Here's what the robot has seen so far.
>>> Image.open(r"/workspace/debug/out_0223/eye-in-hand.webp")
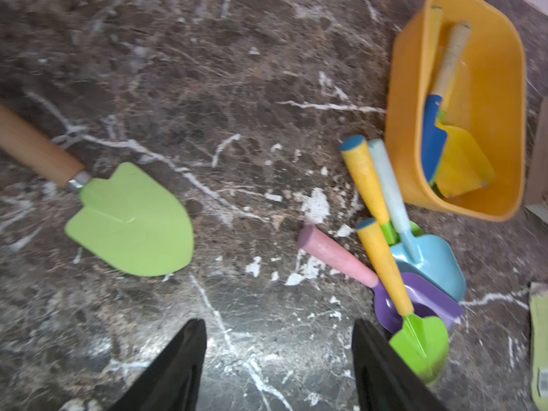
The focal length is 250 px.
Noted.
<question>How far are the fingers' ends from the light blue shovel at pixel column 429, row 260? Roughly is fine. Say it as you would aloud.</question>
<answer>Twenty-six centimetres.</answer>
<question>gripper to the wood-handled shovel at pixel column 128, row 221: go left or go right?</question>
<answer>Left.</answer>
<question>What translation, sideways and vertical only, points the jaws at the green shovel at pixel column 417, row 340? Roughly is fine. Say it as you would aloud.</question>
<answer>Fifteen centimetres to the right and seventeen centimetres down.</answer>
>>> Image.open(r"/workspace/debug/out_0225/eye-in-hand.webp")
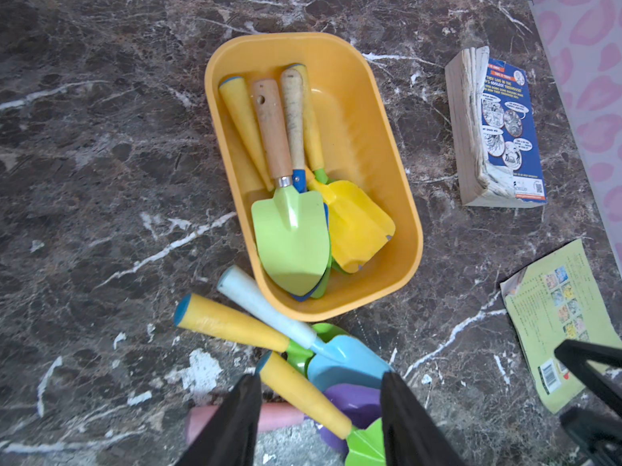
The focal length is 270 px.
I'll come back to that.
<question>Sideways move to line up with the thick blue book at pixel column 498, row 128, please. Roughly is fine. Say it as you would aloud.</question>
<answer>Twenty-four centimetres to the right.</answer>
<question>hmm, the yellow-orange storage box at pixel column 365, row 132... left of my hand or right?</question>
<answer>Right.</answer>
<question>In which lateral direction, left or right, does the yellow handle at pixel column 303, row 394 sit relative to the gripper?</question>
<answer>Left.</answer>
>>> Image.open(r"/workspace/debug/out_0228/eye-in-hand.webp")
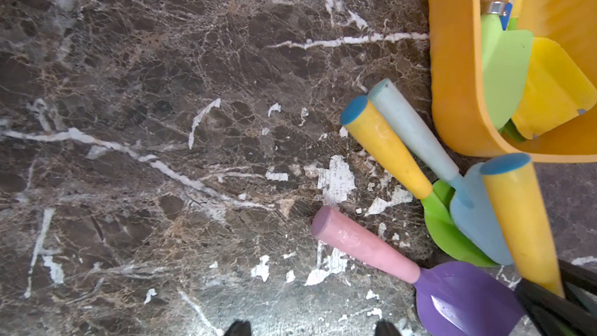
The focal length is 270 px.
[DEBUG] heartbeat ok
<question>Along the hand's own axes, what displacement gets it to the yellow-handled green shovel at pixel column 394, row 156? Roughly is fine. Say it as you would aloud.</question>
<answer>Six centimetres to the right, one centimetre up and thirteen centimetres forward.</answer>
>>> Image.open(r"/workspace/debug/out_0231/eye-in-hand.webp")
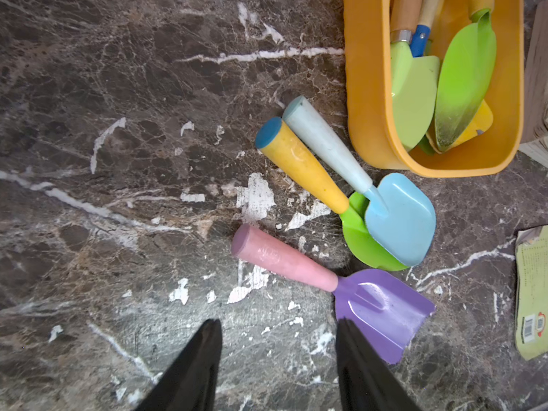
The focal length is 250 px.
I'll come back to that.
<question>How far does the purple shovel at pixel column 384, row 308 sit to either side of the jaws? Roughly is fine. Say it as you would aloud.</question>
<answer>Ten centimetres to the right.</answer>
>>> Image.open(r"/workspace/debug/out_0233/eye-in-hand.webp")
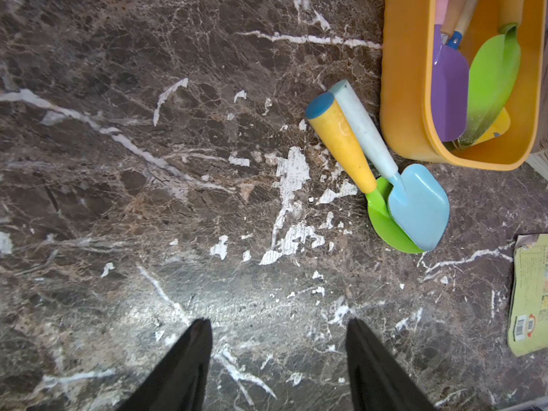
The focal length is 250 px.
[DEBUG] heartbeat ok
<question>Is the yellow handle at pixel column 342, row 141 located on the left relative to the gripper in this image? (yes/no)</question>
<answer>No.</answer>
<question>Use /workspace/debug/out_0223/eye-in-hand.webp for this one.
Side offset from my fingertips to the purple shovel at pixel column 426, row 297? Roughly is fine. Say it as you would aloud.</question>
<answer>Seventeen centimetres to the right.</answer>
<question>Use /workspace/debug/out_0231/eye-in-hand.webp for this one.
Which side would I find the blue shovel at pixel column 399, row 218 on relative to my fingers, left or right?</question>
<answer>Right.</answer>
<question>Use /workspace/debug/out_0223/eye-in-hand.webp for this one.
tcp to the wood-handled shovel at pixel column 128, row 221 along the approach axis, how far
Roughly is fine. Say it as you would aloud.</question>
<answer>Twelve centimetres.</answer>
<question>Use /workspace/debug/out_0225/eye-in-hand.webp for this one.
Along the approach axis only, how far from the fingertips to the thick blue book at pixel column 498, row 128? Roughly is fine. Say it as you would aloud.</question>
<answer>Thirty-three centimetres.</answer>
